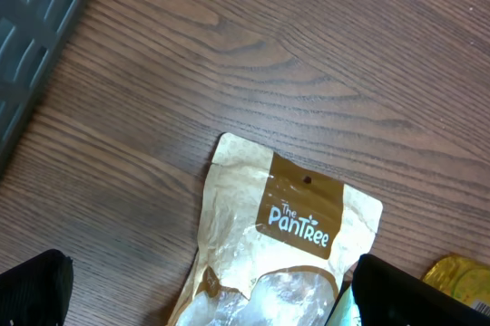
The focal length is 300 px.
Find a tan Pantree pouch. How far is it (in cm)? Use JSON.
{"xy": [289, 222], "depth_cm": 21.4}
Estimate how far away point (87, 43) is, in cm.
22.1
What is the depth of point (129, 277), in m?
0.24
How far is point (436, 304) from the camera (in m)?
0.06
